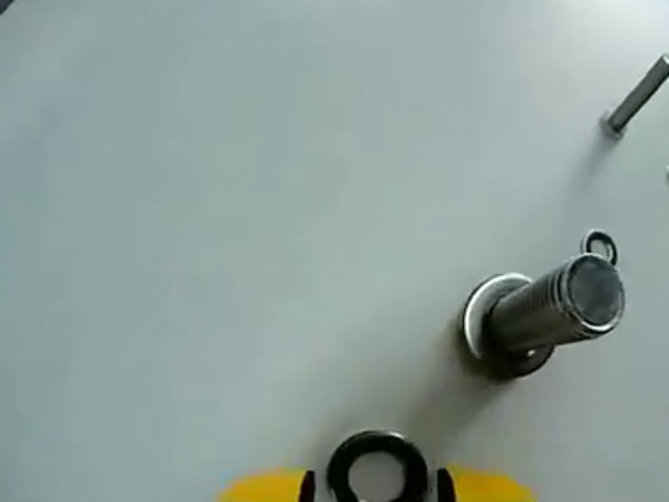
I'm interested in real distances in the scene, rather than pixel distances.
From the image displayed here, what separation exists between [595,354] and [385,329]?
0.090 meters

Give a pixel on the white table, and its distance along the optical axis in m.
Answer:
(225, 195), 0.160 m

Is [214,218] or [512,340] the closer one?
[512,340]

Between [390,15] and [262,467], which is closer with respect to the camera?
[262,467]

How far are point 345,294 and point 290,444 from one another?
0.198 feet

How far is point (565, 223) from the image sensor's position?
0.141m

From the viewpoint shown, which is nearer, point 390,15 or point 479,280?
point 479,280

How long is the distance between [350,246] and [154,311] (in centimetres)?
8.8

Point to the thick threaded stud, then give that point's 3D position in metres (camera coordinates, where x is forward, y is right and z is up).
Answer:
[546,311], at (0.078, 0.050, -0.013)

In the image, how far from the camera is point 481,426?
11.9cm

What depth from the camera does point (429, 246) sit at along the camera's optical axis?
0.144 meters

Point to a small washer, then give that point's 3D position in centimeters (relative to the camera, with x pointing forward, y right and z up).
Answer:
[599,246], at (13.6, 11.7, 0.6)

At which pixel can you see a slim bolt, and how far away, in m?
(639, 94), 0.124 m

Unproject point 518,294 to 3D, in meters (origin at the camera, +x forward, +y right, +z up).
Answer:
(0.099, 0.053, -0.012)

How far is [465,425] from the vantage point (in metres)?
0.120

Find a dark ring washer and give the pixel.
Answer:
[338,478]

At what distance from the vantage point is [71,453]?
0.423 ft

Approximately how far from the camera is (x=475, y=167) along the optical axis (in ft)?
0.504

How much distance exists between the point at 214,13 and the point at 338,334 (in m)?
0.231

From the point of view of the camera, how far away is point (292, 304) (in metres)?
0.141

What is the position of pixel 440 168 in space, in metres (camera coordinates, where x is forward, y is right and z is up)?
(0.155, 0.045, 0.036)

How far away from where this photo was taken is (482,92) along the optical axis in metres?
0.168
